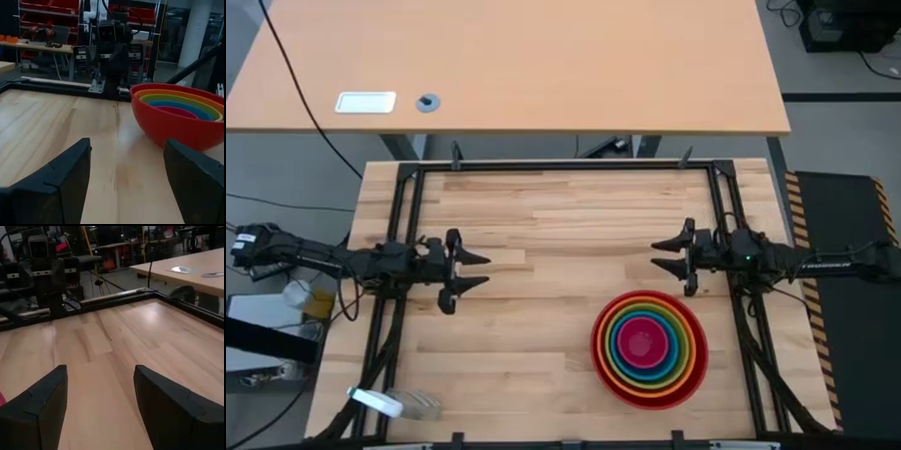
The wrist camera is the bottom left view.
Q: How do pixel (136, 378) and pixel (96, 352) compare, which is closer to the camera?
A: pixel (136, 378)
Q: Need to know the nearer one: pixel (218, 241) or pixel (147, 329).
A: pixel (147, 329)
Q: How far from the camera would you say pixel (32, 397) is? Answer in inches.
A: 2.6
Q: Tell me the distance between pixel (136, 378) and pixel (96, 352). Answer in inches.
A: 13.9
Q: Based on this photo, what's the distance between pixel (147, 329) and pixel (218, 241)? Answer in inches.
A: 155.2
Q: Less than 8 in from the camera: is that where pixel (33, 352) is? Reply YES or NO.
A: NO
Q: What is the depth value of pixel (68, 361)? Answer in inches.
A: 17.0
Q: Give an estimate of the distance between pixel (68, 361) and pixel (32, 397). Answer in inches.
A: 14.8
